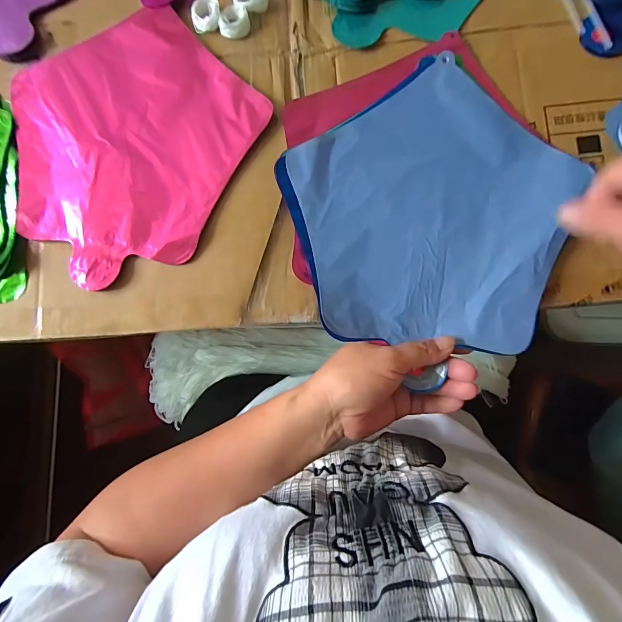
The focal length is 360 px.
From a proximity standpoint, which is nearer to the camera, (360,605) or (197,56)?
(360,605)

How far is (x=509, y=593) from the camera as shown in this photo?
0.150m

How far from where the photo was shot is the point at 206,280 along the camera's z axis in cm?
30.4

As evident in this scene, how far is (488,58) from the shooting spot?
313mm

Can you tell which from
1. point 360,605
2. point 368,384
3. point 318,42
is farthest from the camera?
point 318,42

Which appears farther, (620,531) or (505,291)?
(620,531)

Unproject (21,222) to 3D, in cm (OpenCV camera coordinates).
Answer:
(-26.3, -8.1, 31.9)

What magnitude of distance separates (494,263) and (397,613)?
9.63 inches

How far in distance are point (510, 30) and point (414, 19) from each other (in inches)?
3.36

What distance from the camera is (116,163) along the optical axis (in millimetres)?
315

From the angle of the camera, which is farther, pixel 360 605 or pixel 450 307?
pixel 450 307

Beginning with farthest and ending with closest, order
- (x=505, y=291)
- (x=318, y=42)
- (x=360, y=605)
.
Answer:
(x=318, y=42) → (x=505, y=291) → (x=360, y=605)

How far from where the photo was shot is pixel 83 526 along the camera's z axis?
25.7 centimetres

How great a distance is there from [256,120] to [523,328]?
28.2 centimetres

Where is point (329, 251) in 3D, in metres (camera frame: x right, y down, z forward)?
(0.015, -0.051, 0.298)

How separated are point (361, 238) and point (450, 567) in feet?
0.740

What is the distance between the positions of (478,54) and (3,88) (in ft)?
1.480

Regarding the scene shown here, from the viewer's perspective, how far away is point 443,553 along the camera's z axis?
0.163 metres

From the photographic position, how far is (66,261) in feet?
1.012

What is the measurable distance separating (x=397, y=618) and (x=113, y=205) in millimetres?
344

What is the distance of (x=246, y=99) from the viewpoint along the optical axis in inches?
12.43

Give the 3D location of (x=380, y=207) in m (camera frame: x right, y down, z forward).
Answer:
(0.059, -0.089, 0.304)

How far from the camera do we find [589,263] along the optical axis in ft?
0.964
